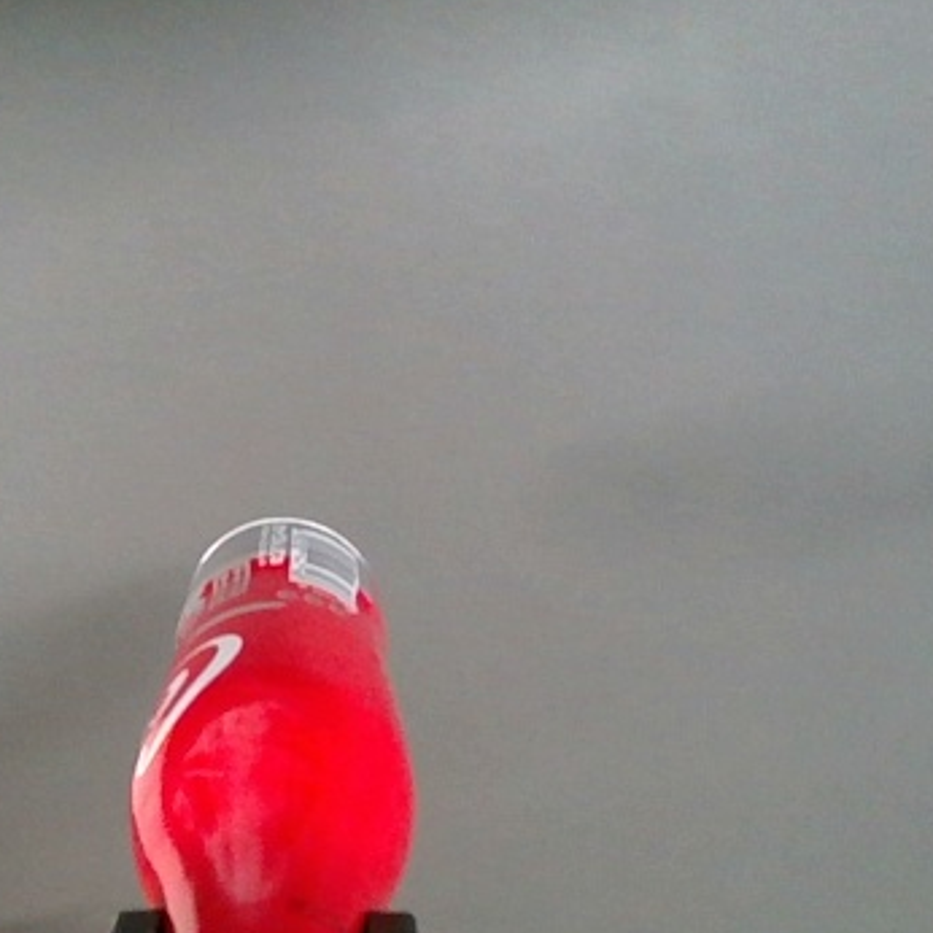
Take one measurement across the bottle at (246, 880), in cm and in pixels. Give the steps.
Actual size ≈ 4.2 cm
Opposite edges: (141, 880), (397, 880)
Size in pixels = 397 - 141 = 256 px
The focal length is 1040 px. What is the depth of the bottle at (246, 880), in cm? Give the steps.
Depth = focal length * actual size / size in pixels = 1040 * 4.2 / 256 = 17.1 cm
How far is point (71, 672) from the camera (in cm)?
54.0
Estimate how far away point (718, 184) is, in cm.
48.2
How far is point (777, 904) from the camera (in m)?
0.61
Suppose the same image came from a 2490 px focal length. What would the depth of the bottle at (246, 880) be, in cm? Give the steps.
Depth = focal length * actual size / size in pixels = 2490 * 4.2 / 256 = 40.9 cm
